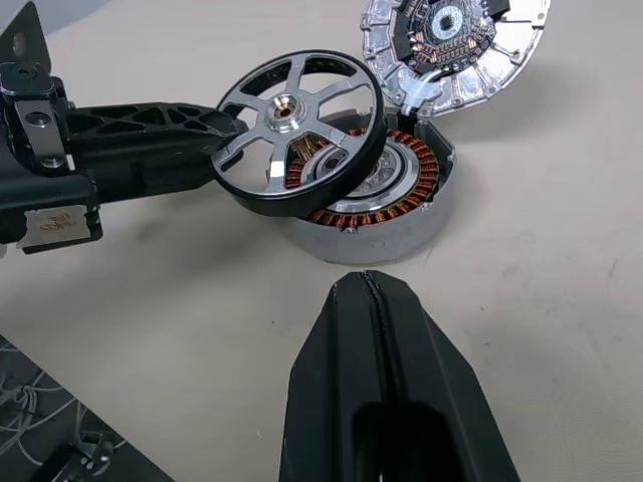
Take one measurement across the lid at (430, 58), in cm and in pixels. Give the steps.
True size ≈ 8.2 cm
Edges: (365, 58), (528, 58)
Apparent size = 528 − 365 = 163 px
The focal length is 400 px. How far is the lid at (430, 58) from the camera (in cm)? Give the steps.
Depth = focal length × true size ÷ apparent size = 400 × 8.2 ÷ 163 = 20.1 cm
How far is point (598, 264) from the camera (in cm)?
16.4
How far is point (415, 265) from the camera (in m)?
0.19
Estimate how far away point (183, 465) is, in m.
0.14
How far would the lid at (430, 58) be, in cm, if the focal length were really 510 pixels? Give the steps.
Depth = focal length × true size ÷ apparent size = 510 × 8.2 ÷ 163 = 25.7 cm
